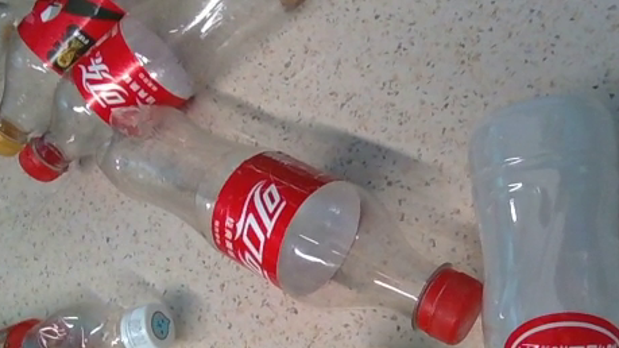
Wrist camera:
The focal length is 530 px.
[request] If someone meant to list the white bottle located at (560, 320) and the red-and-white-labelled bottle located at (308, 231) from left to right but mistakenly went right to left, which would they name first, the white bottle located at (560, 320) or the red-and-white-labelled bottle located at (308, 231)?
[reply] The white bottle
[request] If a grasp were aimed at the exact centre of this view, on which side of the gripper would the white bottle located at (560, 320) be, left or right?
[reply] Right
